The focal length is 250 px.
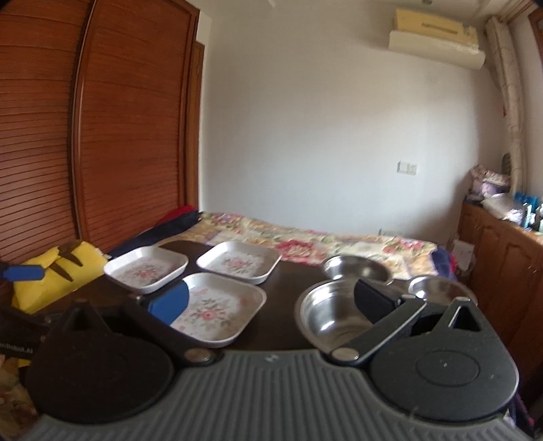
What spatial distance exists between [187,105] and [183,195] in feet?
1.79

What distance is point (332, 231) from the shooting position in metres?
2.26

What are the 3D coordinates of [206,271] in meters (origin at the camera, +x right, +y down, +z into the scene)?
(-0.126, 0.099, 0.456)

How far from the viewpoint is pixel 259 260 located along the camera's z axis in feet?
1.78

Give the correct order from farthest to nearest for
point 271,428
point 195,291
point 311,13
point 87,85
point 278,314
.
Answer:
point 311,13
point 87,85
point 195,291
point 278,314
point 271,428

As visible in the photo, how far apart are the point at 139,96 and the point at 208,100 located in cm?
147.9

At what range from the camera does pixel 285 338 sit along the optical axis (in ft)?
1.04

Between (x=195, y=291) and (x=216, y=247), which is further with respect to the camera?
(x=216, y=247)

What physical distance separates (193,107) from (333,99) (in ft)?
4.33

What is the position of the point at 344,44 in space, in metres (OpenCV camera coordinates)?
(0.645, -1.571, 1.760)

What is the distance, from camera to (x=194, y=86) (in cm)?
211.4

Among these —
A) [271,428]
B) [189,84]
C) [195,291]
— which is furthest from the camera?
[189,84]

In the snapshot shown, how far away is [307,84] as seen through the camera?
197.6cm

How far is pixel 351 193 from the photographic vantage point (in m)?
2.12

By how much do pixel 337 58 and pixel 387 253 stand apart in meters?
1.72

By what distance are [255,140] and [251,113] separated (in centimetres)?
26.9

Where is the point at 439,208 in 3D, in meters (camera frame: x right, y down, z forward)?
(1.495, -0.106, 1.872)

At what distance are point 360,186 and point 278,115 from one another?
969mm

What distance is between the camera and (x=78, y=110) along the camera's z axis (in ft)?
2.19

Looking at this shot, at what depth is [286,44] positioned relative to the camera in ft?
6.30

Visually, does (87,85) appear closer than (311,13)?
Yes

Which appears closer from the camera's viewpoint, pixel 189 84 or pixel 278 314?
pixel 278 314

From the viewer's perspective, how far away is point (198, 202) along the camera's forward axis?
100.72 inches
